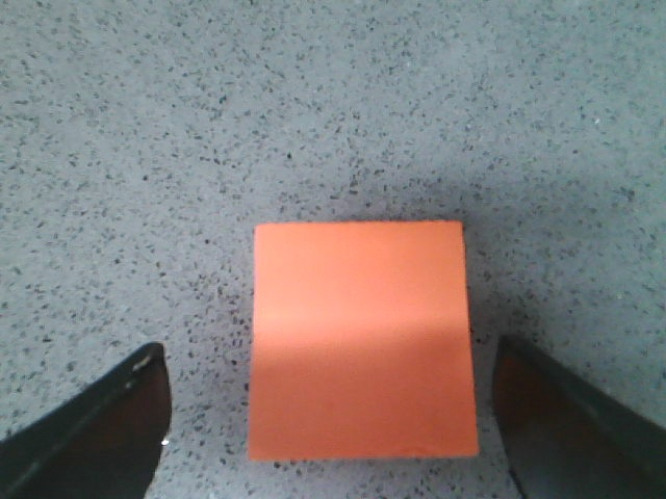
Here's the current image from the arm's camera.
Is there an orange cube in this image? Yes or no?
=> Yes.
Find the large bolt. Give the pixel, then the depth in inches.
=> This image doesn't seem to have a large bolt in it.
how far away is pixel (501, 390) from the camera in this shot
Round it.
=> The depth is 4 inches.
